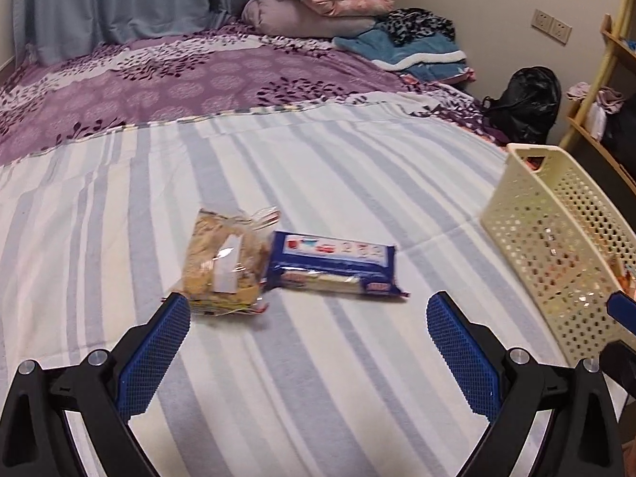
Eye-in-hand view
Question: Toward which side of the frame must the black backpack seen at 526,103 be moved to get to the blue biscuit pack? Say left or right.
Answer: Left

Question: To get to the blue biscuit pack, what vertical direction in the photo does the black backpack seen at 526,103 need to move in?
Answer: Down

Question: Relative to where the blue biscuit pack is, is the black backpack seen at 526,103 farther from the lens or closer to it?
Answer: Farther

